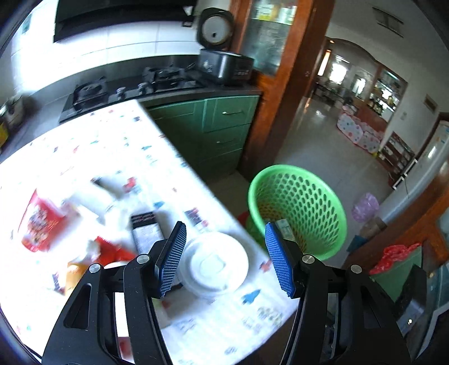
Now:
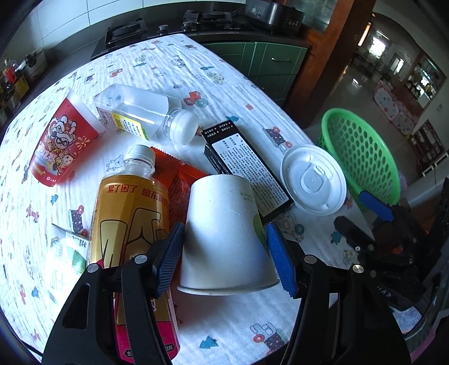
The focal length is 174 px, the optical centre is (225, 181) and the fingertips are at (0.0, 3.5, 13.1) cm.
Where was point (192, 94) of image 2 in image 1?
[130, 180]
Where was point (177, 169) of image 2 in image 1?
[115, 253]
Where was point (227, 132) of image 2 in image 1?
[147, 222]
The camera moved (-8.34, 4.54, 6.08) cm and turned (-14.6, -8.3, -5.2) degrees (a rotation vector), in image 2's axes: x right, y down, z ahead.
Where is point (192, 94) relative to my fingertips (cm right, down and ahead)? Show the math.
Match in image 1: (130, 180)
Lens distortion: too large to triangulate
Depth by eye ≈ 25.3 cm
Right of the camera ≈ -5.5 cm
Down from the camera ≈ -14.1 cm
Offset = (right, down, depth) - fingertips = (-5.5, -14.1, 25.3) - (0.0, 3.5, 13.1) = (-5.5, -17.6, 12.2) cm
Between the fingers? no
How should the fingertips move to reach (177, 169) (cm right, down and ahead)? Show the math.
Match in image 1: (115, 253)
Lens distortion: too large to triangulate
Depth by eye ≈ 17.5 cm
Right of the camera ≈ -5.0 cm
Down from the camera ≈ -1.2 cm
Offset = (right, down, depth) - fingertips = (-5.0, -1.2, 17.5) - (0.0, 3.5, 13.1) = (-5.0, -4.7, 4.4) cm
Between the fingers? no
